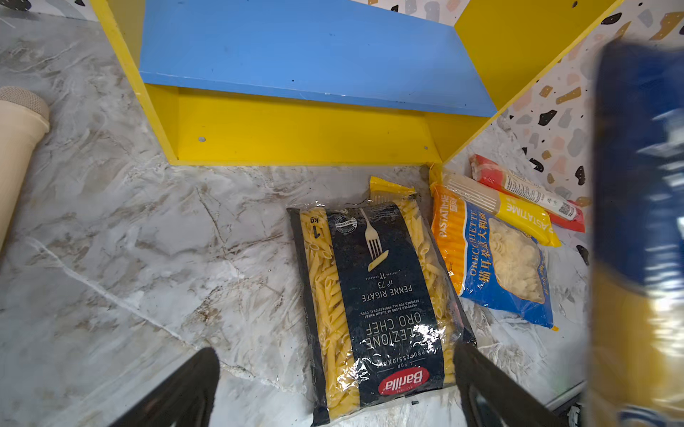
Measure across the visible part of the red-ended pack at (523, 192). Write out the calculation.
Real span ≈ 29.0 cm
Edge pixels: (471, 166), (584, 223)
Apparent span = √((584 - 471)² + (223 - 166)²) = 127 px
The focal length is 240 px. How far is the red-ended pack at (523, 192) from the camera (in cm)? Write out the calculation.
Distance = focal length × real span / apparent span = 240 × 29.0 / 127 = 54.8 cm
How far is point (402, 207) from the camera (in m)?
0.363
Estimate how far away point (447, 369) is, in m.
0.300
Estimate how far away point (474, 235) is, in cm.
41.8
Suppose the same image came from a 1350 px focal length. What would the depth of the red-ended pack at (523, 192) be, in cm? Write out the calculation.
Distance = focal length × real span / apparent span = 1350 × 29.0 / 127 = 308.3 cm
